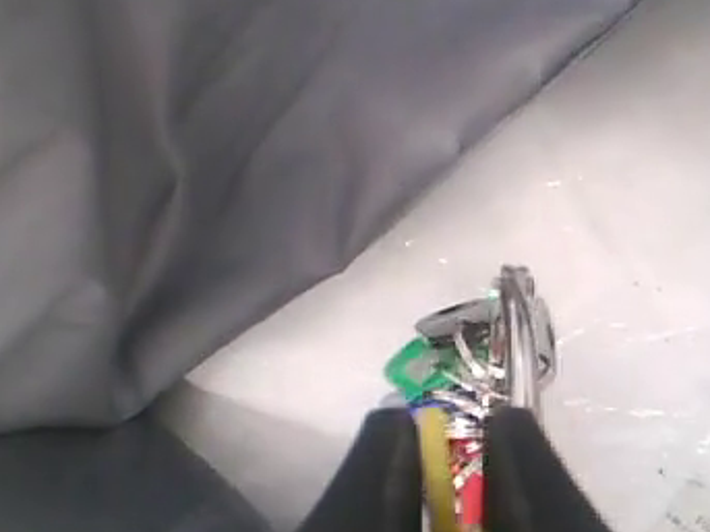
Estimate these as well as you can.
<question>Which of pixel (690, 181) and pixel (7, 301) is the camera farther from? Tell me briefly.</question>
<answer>That's pixel (690, 181).</answer>
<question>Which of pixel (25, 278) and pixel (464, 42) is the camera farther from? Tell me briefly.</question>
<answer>That's pixel (464, 42).</answer>
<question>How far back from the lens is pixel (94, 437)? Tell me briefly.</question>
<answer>Approximately 29.4 centimetres.</answer>
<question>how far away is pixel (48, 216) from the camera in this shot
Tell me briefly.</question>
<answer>The camera is 26.6 centimetres from pixel (48, 216).</answer>
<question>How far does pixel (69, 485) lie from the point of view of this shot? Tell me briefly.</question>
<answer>About 27.8 centimetres from the camera.</answer>
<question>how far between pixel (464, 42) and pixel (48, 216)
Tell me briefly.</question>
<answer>~12.8 centimetres</answer>
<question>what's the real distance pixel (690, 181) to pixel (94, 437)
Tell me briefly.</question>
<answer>Estimated: 19.3 centimetres.</answer>
